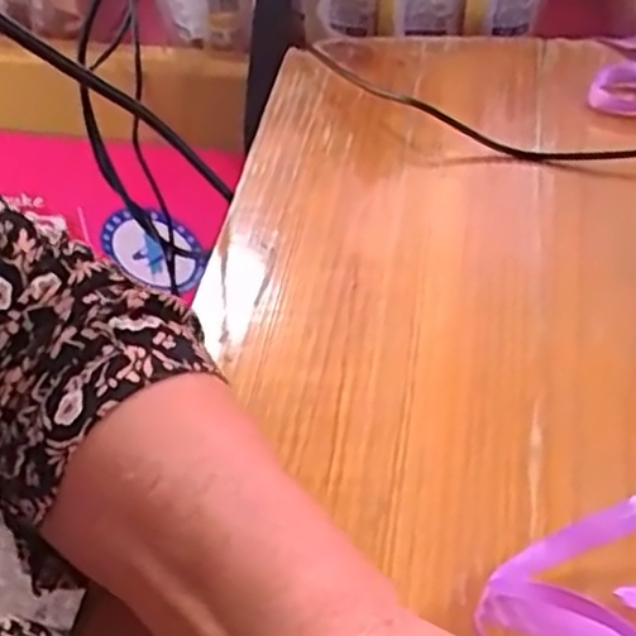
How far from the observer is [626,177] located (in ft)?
1.383

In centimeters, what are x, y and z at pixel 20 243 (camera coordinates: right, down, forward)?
(-9.6, -2.4, 27.4)

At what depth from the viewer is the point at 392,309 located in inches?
14.08

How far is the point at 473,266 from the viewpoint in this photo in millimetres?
375

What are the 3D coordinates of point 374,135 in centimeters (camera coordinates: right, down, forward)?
(2.8, -9.2, 44.6)

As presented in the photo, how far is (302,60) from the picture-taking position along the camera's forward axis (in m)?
0.510

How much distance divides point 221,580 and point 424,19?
456mm

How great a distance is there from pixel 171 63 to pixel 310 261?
261 mm

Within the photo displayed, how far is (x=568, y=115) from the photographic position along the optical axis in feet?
1.495

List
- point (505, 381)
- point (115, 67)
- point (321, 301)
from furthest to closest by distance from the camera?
point (115, 67) > point (321, 301) > point (505, 381)

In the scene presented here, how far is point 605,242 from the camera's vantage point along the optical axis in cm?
38.5

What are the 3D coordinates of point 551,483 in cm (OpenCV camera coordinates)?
(7.8, 5.6, 29.5)

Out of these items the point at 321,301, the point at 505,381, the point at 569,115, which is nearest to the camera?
the point at 505,381

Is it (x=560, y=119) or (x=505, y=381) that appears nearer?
(x=505, y=381)

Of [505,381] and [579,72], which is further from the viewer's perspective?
[579,72]

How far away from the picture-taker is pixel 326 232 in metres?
0.397

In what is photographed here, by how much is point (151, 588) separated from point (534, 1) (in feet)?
1.565

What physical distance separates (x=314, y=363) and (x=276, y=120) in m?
0.198

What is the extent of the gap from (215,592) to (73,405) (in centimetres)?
8.1

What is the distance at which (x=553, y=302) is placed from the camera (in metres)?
0.358

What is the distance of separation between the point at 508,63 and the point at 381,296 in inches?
7.47

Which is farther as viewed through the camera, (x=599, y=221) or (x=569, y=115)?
(x=569, y=115)

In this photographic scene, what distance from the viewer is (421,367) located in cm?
33.2
